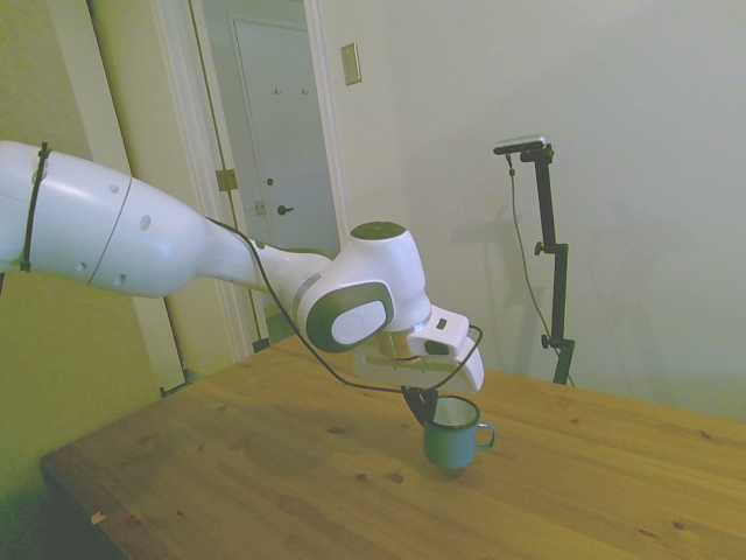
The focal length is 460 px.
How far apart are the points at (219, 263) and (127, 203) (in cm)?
14.9
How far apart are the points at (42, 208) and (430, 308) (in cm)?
43.4
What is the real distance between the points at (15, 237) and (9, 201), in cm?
2.8
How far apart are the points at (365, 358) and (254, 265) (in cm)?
22.2
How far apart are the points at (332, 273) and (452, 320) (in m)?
0.183
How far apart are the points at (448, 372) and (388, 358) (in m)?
0.090
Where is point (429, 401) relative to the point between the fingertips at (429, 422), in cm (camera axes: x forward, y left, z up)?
-4.4, 0.5, 4.5
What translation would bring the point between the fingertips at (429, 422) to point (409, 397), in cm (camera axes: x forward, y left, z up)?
-3.1, 3.4, 4.9
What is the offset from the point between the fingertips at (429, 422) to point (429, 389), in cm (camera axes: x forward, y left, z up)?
-5.9, 0.7, 6.8
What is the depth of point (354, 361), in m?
0.705
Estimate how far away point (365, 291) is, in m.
0.541
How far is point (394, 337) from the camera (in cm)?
60.8
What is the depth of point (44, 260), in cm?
38.9
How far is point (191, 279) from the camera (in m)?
0.472
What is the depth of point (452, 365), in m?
0.632
